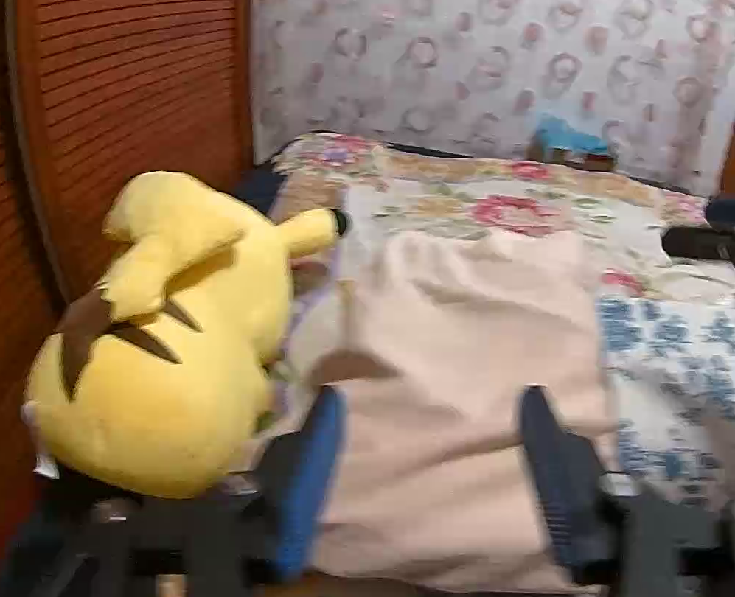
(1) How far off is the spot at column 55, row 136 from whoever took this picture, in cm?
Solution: 48.7 centimeters
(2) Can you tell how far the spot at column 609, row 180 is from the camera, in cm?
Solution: 122.0 centimeters
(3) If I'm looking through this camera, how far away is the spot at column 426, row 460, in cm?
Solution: 16.9 centimeters
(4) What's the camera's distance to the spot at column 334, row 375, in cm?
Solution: 23.0 centimeters
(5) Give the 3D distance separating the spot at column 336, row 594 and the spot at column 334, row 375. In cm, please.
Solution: 10.9 centimeters
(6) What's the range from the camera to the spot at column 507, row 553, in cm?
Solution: 14.4 centimeters
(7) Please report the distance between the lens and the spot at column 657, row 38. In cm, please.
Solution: 142.6 centimeters
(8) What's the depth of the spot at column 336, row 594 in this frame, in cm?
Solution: 15.4 centimeters
